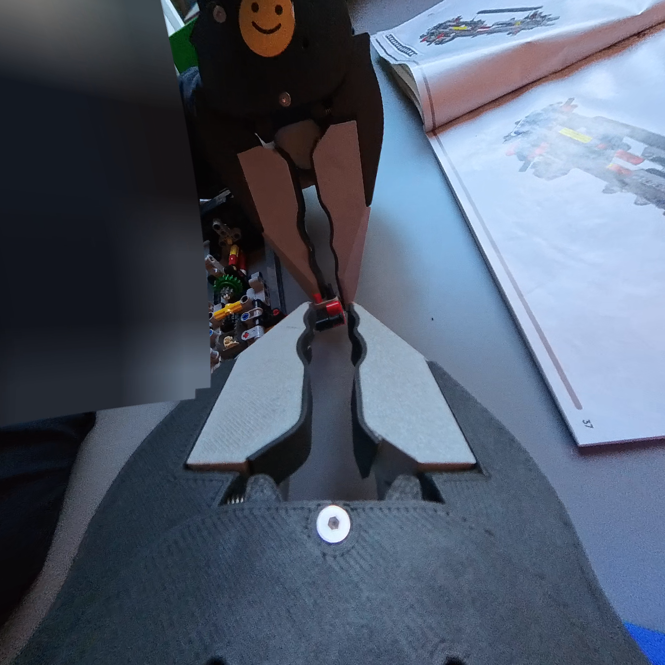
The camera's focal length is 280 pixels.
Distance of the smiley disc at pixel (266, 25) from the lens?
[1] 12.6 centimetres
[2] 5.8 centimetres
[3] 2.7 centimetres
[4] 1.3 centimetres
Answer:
[1]
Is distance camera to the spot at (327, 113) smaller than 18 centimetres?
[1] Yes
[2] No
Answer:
[1]
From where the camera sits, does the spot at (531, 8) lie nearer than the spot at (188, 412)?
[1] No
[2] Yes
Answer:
[1]
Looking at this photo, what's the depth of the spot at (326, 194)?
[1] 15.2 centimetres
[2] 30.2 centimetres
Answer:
[1]
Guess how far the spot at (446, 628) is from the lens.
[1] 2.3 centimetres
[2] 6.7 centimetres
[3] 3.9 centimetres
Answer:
[3]
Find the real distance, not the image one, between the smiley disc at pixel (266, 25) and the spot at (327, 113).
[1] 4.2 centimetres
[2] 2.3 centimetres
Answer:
[1]
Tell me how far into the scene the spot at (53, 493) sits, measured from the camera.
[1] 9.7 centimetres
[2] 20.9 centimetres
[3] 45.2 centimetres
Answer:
[2]
